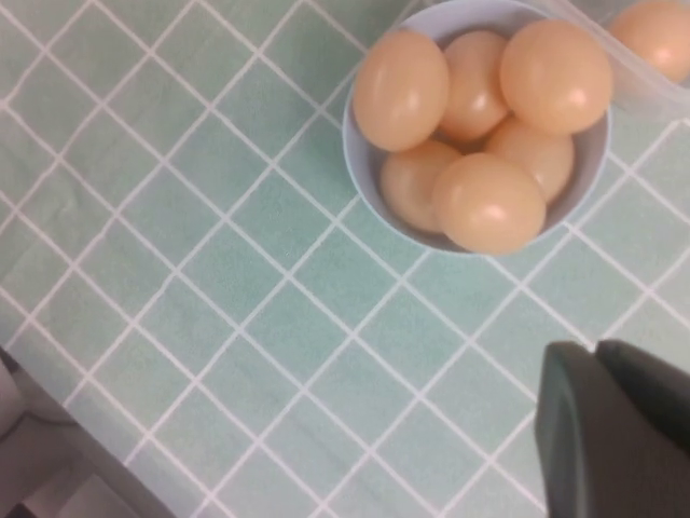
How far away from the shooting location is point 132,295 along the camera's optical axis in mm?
370

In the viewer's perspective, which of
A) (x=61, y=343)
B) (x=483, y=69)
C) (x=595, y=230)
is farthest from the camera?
(x=61, y=343)

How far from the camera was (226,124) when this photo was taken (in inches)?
14.38

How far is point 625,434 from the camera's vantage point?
0.273 feet

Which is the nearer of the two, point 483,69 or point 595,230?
point 483,69

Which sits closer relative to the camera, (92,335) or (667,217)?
(667,217)

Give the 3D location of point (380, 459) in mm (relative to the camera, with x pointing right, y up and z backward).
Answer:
(23, -103, -348)

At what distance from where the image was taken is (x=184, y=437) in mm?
363

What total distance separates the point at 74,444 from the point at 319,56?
0.848 feet

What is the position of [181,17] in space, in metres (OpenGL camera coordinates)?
(-0.087, 0.141, -0.371)

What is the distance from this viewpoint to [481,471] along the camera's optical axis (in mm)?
340

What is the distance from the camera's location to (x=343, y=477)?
0.350 meters

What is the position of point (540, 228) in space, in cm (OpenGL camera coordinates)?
(8.8, 1.6, -28.2)

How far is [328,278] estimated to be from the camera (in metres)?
0.356

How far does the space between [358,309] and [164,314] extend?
0.110 metres

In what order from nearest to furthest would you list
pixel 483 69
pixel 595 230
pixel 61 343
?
pixel 483 69, pixel 595 230, pixel 61 343

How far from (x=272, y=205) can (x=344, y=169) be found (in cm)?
4.5

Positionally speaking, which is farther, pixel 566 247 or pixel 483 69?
pixel 566 247

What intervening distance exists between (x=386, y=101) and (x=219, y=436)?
201 millimetres

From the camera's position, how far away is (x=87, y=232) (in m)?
0.374

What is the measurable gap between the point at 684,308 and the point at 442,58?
17.5 cm

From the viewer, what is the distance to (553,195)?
1.001 feet

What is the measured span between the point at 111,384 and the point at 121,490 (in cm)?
5.9
